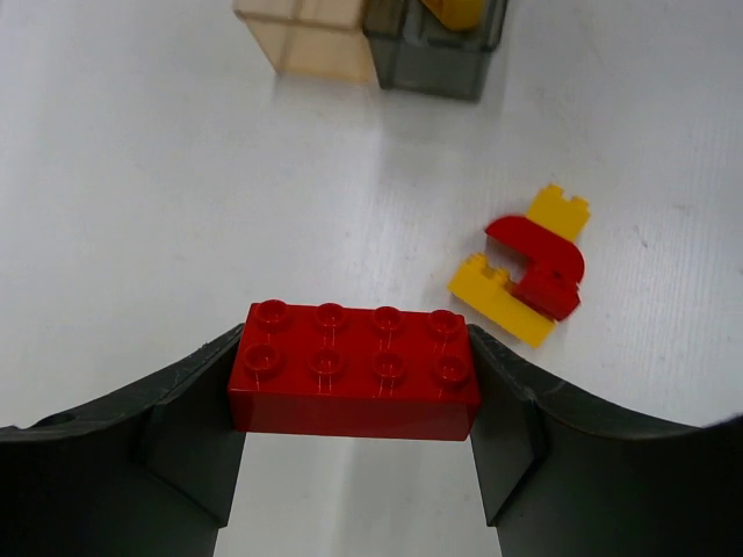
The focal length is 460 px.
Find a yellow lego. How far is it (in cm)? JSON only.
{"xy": [481, 284], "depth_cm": 26.5}
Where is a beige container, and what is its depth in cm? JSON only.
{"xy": [310, 37], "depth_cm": 27.8}
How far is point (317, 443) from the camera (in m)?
0.294
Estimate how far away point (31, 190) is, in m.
0.341
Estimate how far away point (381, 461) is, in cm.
28.9
